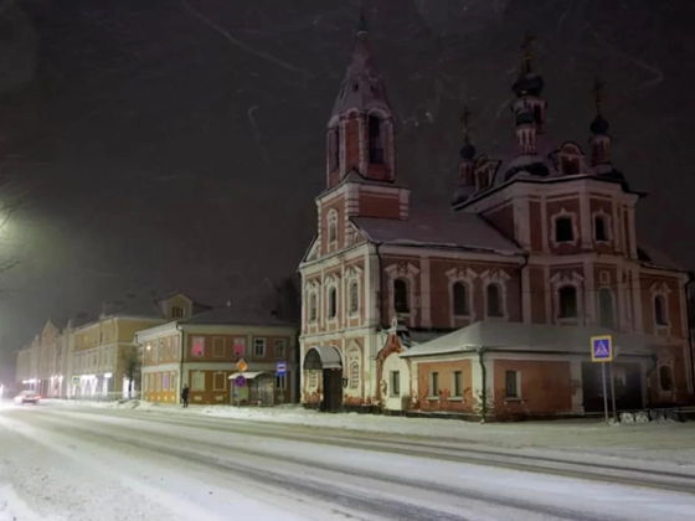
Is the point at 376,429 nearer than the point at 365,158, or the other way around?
the point at 376,429

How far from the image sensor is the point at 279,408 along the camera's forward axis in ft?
152

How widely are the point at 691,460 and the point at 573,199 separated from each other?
108 ft

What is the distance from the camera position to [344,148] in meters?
46.8

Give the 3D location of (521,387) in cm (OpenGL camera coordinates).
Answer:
(702, -512, -3175)

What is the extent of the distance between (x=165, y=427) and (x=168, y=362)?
35.0 meters

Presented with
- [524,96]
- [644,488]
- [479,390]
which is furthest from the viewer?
[524,96]

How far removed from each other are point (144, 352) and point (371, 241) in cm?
3372

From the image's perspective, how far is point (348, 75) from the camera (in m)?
48.5

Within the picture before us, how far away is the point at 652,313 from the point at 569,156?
36.6ft

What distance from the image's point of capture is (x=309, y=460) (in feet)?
50.0

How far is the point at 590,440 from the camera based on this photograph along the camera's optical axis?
20.7m

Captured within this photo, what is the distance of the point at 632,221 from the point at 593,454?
35.4 m

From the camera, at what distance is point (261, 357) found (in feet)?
197

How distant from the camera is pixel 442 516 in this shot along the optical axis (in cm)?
904

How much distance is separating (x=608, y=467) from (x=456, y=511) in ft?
21.4

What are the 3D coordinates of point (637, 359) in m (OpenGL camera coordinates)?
(12.92, -4.40, -35.25)

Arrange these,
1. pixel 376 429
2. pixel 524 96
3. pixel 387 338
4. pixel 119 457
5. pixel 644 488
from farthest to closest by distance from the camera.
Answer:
pixel 524 96
pixel 387 338
pixel 376 429
pixel 119 457
pixel 644 488

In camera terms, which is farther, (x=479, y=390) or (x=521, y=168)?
(x=521, y=168)

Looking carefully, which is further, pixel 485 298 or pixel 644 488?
pixel 485 298

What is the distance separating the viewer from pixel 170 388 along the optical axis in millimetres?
60407

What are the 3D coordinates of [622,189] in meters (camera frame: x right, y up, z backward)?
(17.10, 4.44, -49.18)

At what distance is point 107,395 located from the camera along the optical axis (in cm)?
7737
